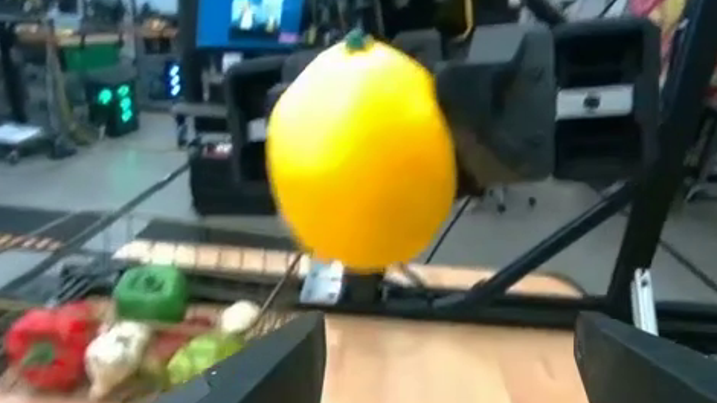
Pulled directly away from the camera, would the red pepper near x=48, y=338 lead the way ahead of the yellow-orange round fruit near x=360, y=144? Yes
In an upside-down mirrored copy of this picture, flipped only top to bottom, which half holds the red pepper near x=48, y=338: left or right? Left
Is the red pepper near x=48, y=338's center x pixel coordinate less than the yellow-orange round fruit near x=360, y=144's? Yes
